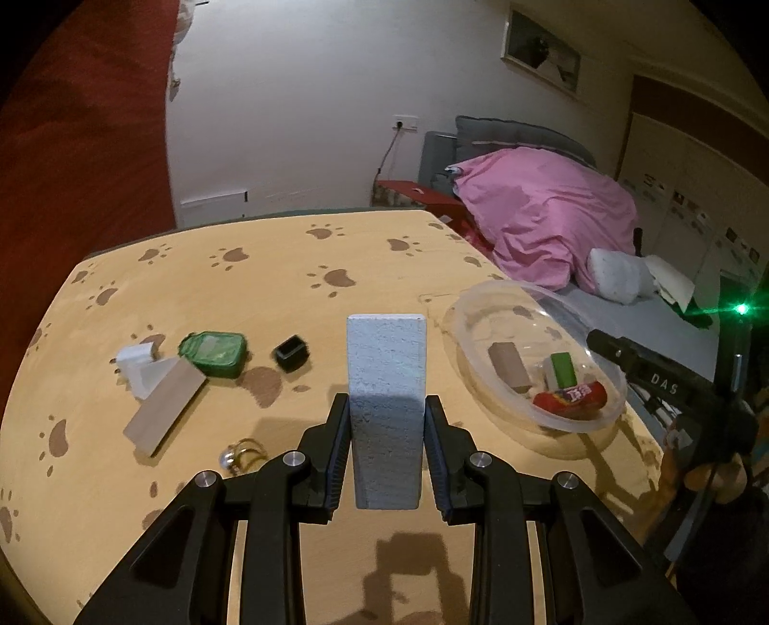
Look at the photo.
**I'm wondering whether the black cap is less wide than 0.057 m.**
yes

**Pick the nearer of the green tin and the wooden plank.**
the wooden plank

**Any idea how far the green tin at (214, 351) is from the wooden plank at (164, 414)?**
0.076 m

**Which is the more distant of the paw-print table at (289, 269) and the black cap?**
the paw-print table

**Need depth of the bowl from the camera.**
0.359 m

